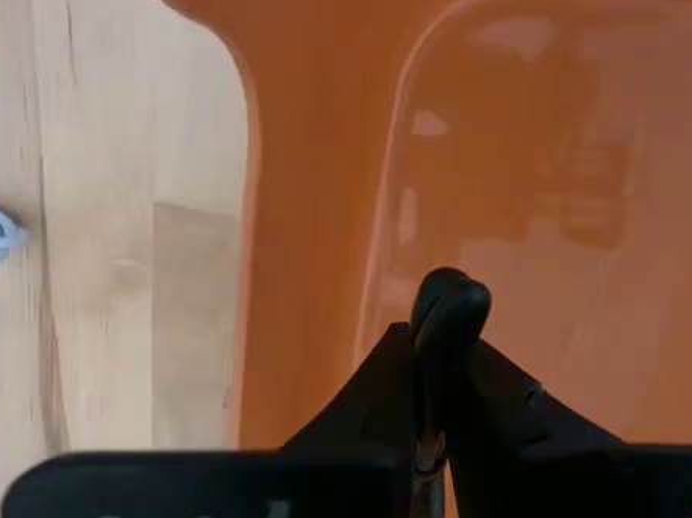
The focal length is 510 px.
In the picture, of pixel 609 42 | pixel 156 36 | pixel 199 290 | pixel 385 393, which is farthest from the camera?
pixel 199 290

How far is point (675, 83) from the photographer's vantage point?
146 millimetres

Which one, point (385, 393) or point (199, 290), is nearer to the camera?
point (385, 393)

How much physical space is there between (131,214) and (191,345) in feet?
0.189

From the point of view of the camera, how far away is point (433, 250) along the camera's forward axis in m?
0.177

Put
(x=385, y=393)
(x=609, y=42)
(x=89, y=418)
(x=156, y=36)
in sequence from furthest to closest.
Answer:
(x=89, y=418) > (x=156, y=36) > (x=609, y=42) > (x=385, y=393)

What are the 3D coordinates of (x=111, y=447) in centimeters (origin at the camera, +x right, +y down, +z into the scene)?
(-10.8, 8.7, 24.1)

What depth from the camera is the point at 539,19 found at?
147 mm

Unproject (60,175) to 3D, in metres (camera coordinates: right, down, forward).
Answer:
(-0.108, -0.032, 0.199)

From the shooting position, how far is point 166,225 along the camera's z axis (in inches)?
7.78

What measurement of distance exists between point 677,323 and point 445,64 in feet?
0.388

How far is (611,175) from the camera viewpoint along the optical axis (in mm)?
157

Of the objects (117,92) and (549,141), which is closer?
(549,141)

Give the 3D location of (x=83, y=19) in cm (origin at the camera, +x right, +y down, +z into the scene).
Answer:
(-8.9, -8.2, 17.7)

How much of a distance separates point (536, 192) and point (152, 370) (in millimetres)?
171

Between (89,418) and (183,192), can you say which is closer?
(183,192)

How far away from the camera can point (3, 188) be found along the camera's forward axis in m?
0.206

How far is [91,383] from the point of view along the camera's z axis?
231 mm

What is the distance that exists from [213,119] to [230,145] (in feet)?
0.035

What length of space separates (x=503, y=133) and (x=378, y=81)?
0.142 feet

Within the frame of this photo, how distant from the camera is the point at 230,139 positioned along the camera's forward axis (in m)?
0.181

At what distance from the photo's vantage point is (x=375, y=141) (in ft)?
0.540

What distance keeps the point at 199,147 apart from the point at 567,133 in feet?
0.412
